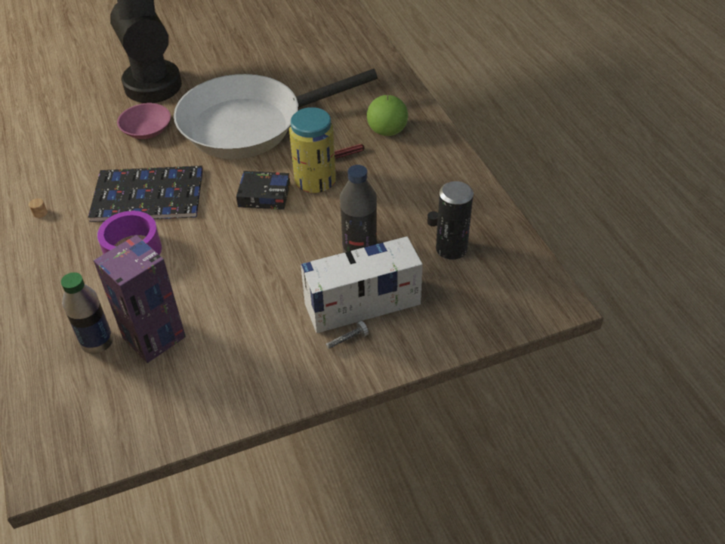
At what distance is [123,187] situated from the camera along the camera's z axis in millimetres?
1488

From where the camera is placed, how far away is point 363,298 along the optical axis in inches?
48.90

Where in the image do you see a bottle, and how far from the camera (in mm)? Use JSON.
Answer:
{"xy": [85, 314], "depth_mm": 1181}

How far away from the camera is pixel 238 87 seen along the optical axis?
5.485 ft

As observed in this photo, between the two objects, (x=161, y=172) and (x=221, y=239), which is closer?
(x=221, y=239)

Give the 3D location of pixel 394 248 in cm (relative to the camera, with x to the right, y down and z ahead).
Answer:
(4.9, -3.7, 125.4)

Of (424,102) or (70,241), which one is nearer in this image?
(70,241)

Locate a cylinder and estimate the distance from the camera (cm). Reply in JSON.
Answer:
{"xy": [38, 208], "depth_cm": 143.6}

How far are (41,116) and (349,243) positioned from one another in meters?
0.75

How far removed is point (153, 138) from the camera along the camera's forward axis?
1.60 meters

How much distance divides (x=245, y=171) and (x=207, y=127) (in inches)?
7.55

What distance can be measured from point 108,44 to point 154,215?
60.4 cm

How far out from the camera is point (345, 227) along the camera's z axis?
4.333 ft

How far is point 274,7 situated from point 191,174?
24.60 inches

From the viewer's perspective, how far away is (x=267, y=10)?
1922 mm

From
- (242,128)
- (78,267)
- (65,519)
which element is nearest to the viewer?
(78,267)

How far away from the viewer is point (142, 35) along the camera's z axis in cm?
157.5

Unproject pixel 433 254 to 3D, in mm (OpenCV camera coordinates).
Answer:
(119, -30, 1375)

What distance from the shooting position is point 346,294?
4.006 feet
